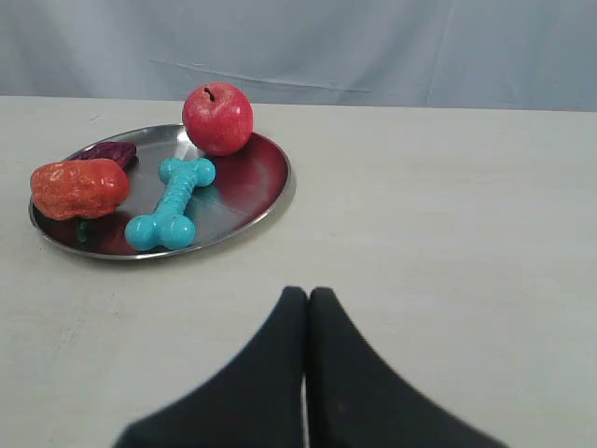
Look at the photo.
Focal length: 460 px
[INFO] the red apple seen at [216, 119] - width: 80 millimetres
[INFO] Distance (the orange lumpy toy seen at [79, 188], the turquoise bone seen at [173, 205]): 81 millimetres
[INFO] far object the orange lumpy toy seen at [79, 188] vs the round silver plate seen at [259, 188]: the round silver plate
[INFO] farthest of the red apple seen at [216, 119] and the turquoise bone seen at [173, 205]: the red apple
